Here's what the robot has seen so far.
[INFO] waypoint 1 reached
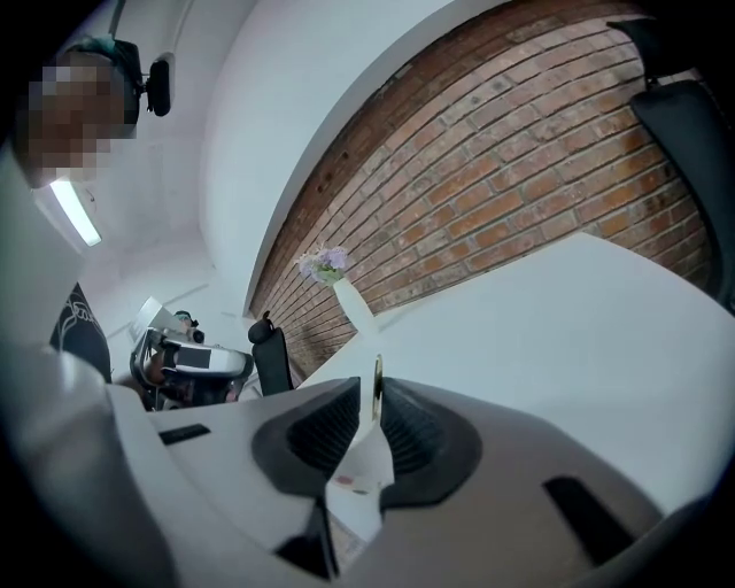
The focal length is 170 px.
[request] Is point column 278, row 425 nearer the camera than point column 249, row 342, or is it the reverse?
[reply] point column 278, row 425
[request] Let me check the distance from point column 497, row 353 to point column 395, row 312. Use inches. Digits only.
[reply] 18.7
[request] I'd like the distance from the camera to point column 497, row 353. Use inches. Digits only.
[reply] 8.1
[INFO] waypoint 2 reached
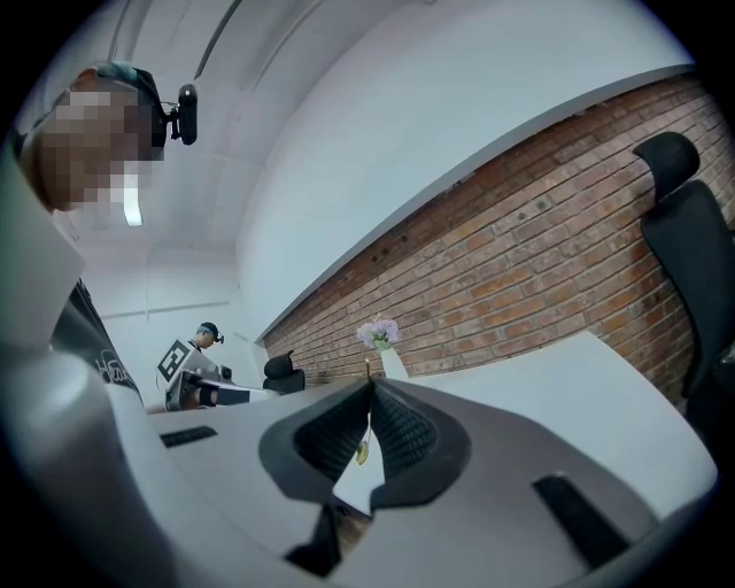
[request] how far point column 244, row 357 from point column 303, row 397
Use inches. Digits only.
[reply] 111.9
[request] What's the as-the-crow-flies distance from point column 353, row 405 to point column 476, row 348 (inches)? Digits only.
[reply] 27.3
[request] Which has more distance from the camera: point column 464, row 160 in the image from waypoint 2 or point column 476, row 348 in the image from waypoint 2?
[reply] point column 476, row 348 in the image from waypoint 2
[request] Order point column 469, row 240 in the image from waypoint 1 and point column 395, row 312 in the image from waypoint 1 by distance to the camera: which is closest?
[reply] point column 469, row 240 in the image from waypoint 1
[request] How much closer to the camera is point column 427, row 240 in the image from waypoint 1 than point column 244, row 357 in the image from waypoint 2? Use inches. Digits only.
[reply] 61.5
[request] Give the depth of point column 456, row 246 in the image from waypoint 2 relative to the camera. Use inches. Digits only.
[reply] 24.9
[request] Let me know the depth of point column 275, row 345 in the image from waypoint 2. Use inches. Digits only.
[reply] 79.9
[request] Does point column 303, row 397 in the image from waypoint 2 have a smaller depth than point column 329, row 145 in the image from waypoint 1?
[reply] Yes.
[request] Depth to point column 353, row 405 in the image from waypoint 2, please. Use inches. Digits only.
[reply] 3.4
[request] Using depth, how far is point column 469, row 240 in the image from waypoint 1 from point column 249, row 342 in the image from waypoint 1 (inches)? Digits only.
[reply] 110.4
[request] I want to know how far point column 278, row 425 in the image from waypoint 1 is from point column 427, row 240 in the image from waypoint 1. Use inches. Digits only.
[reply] 23.3
